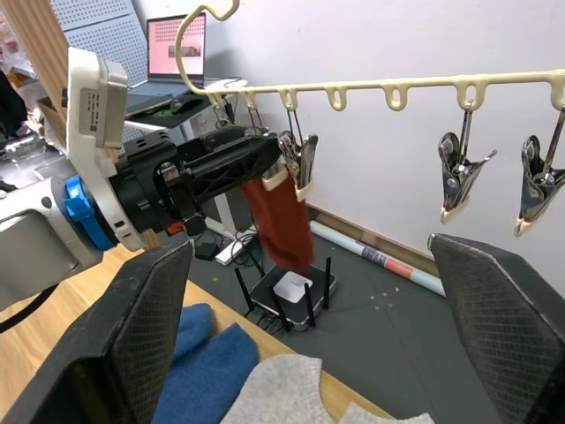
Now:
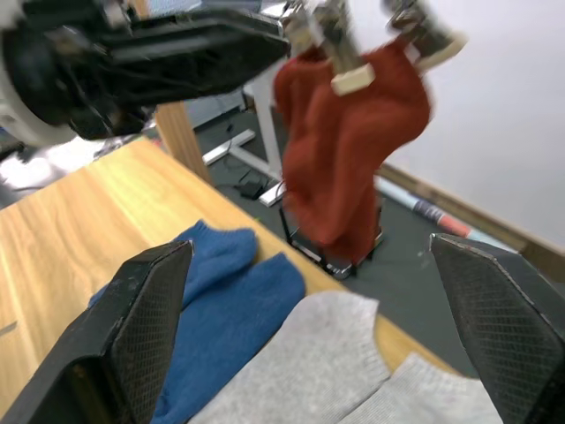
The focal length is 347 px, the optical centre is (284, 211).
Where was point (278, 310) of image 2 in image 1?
[235, 378]
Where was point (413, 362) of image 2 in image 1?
[353, 411]
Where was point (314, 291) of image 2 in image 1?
[266, 357]
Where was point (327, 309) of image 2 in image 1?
[278, 372]
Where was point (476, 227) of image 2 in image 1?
[417, 267]
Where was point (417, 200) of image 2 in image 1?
[363, 247]
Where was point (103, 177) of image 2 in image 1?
hidden
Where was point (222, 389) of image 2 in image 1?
out of view
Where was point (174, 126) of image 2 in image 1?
hidden
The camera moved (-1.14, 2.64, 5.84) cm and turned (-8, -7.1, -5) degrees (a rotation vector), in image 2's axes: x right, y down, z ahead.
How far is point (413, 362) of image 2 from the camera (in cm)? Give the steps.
Match in image 1: (353, 411)
Lens distortion: small
Without the rotation = (353, 411) rotated by (8, 7.1, 5) degrees = (377, 362)
Shift in x = 377 - 413 = -36 px
Pixels from centre = 377 - 284 = 93 px
Depth = (focal length × move right - pixels from centre × move ahead) / shift = (347 × (-1.14) - 93 × 5.84) / (-36) = (-395.58 - 543.12) / (-36) = -938.7 / (-36) = 26.1 cm
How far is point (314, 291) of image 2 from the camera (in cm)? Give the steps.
Match in image 1: (266, 357)
Lens distortion: small
Without the rotation = (266, 357) rotated by (8, 7.1, 5) degrees = (299, 303)
Shift in x = 299 - 314 = -15 px
Pixels from centre = 299 - 284 = 15 px
Depth = (focal length × move right - pixels from centre × move ahead) / shift = (347 × (-1.14) - 15 × 5.84) / (-15) = (-395.58 - 87.6) / (-15) = -483.18 / (-15) = 32.2 cm
